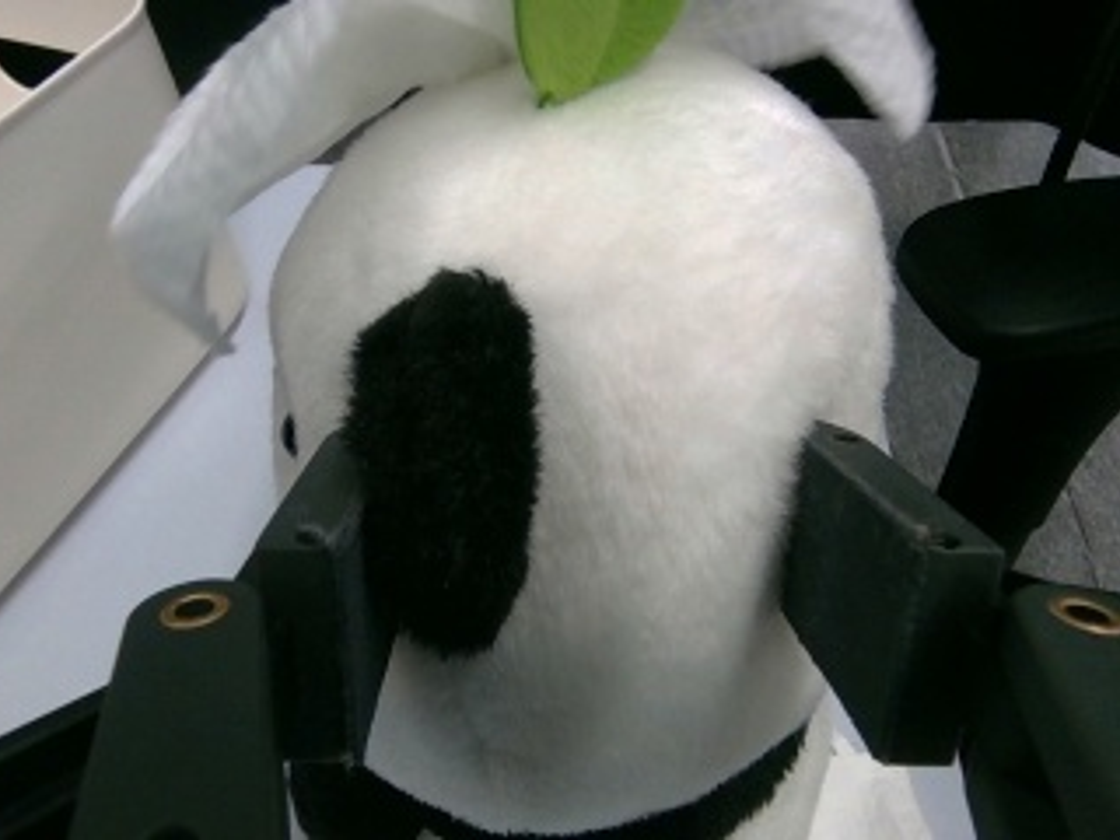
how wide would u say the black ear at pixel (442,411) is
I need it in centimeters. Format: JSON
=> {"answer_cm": 2.0}
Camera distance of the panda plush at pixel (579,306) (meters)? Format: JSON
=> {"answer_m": 0.085}
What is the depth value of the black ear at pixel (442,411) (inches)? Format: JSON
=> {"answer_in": 3.2}
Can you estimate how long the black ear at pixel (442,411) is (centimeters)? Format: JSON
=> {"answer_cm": 4.4}
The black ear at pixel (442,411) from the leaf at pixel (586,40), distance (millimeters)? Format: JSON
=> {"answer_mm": 47}
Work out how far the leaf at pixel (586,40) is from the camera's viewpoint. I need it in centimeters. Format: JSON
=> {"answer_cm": 8.9}
